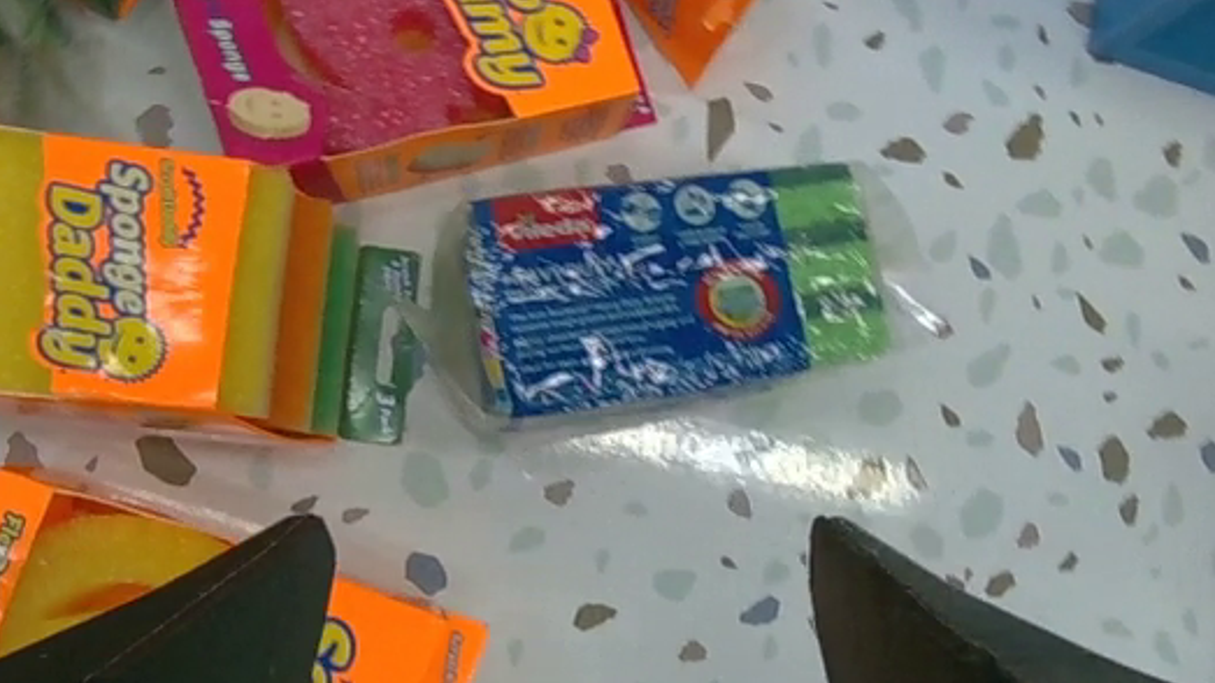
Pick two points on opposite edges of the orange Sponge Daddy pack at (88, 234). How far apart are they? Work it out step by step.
Real size ~ 6.9 cm
Endpoints: (69, 403), (99, 142)
Size in pixels = sqrt((99 - 69)**2 + (403 - 142)**2) = 263 px
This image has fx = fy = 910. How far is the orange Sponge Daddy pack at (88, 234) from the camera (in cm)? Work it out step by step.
Distance from the camera = focal length * real size / size in pixels = 910 * 6.9 / 263 = 23.9 cm
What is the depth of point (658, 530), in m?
0.323
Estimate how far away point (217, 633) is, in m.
0.104
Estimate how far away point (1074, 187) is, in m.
0.380
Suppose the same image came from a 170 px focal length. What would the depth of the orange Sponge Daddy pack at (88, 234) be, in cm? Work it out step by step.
Distance from the camera = focal length * real size / size in pixels = 170 * 6.9 / 263 = 4.5 cm
